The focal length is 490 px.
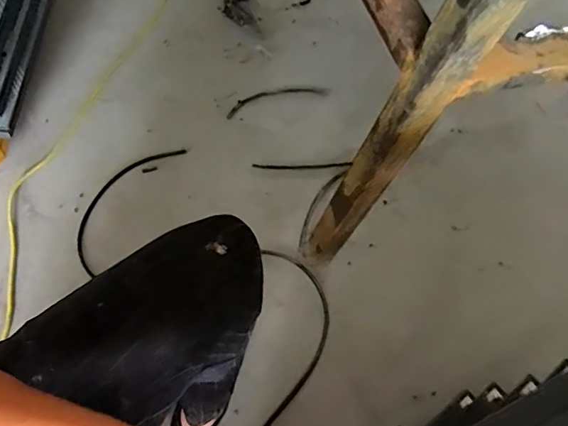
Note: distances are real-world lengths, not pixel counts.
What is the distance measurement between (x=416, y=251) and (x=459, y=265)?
0.09 metres

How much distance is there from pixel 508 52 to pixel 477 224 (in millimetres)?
621

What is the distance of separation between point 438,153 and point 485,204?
156 millimetres

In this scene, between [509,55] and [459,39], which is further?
[509,55]

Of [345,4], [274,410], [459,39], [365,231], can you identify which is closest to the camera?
[459,39]

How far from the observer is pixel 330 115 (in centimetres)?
120.6

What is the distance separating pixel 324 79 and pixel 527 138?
508 mm

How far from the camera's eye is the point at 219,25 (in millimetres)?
1296

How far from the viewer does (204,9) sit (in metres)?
1.30

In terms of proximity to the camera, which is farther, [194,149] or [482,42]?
[194,149]

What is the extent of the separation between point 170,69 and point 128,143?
0.790ft

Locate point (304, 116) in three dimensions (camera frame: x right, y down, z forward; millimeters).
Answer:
(42, -236, 1214)

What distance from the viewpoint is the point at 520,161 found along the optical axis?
4.163 ft

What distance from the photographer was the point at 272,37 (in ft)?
4.35

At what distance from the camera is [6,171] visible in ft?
3.18

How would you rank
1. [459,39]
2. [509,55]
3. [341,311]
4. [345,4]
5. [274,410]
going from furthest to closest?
[345,4] > [341,311] > [274,410] > [509,55] > [459,39]

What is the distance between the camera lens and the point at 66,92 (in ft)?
3.58

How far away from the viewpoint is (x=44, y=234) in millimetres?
966

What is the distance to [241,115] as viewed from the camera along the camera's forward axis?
1.19 meters

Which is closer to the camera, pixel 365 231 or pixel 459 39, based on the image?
pixel 459 39

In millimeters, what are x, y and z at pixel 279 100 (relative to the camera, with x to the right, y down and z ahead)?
(-18, -284, 1237)

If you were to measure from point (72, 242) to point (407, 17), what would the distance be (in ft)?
2.50

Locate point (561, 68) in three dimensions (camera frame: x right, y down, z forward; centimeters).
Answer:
(30.6, -16.4, 61.1)
